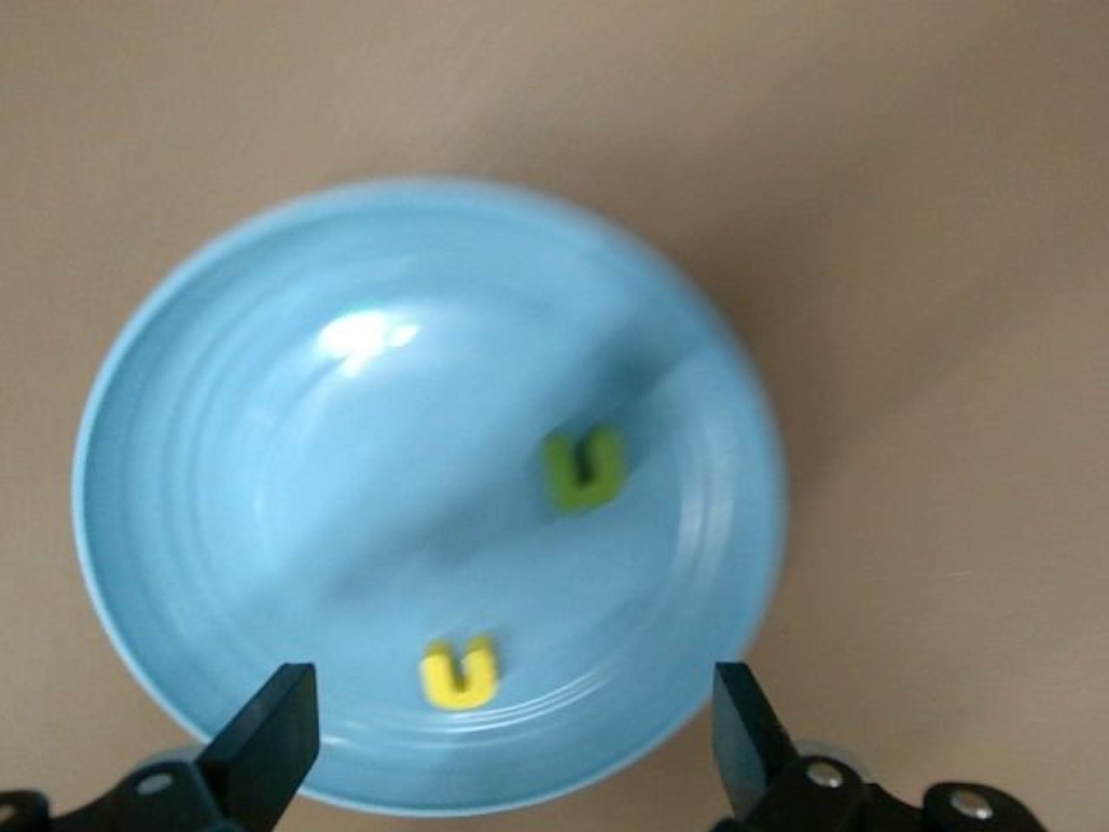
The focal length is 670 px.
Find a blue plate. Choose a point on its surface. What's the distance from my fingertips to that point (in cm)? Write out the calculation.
Where the fingertips would meet: at (517, 677), depth ≈ 16.4 cm
Blue plate: at (314, 477), depth ≈ 20.4 cm
Forward = object depth − fingertip depth = 20.4 − 16.4 = 4.0 cm
Right of the fingertips ≈ -6.4 cm
Down from the fingertips ≈ -4.6 cm
Straight-line distance = √(forward² + right² + down²) = √(4.0² + (-6.4)² + (-4.6)²) = 8.8 cm
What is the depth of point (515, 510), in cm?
21.2
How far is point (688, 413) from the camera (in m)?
0.200
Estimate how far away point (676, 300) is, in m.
0.179
